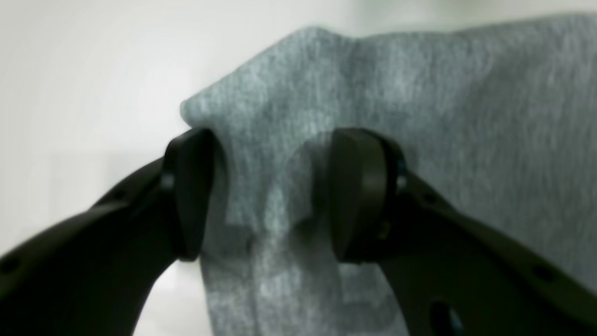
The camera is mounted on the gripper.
Locate the grey cloth and estimate the distance from the camera (inches). If it isn't there, say "NOT_FOUND". Answer: (277, 130), 4.3 inches
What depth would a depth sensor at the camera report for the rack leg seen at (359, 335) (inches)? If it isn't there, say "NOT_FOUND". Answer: NOT_FOUND
